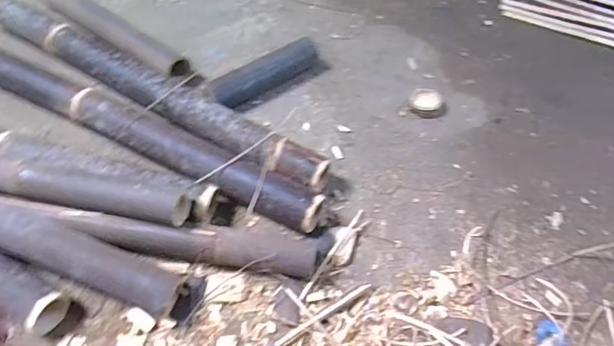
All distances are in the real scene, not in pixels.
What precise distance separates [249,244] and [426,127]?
1.387ft

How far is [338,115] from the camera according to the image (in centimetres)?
85.6

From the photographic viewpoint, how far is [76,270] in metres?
0.60

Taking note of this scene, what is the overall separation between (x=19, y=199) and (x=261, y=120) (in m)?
0.41

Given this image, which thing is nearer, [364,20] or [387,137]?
[387,137]

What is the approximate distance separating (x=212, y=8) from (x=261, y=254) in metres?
0.66

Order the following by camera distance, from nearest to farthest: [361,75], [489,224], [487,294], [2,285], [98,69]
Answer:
[2,285]
[487,294]
[489,224]
[98,69]
[361,75]

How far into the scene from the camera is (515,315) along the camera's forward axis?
2.145ft

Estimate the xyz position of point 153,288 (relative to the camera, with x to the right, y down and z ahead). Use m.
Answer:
(-0.206, 0.154, 0.597)

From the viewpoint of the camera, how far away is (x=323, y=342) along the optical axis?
611 mm

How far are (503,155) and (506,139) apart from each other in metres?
0.04

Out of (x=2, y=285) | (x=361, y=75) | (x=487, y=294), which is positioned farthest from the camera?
(x=361, y=75)

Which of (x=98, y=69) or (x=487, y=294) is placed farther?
(x=98, y=69)

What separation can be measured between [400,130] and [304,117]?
0.18 meters

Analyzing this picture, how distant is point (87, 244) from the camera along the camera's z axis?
612 mm

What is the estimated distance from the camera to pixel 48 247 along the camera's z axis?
23.72 inches

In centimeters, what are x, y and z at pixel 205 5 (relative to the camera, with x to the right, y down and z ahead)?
(-23.7, -38.9, 103.6)

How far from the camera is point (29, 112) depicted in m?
0.84

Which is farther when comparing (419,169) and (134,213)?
(419,169)

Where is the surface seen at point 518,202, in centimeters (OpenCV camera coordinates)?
(36.3, 5.1, 76.3)

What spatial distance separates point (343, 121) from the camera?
845 millimetres

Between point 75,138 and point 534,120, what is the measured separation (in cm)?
86.0

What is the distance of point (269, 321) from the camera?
630mm
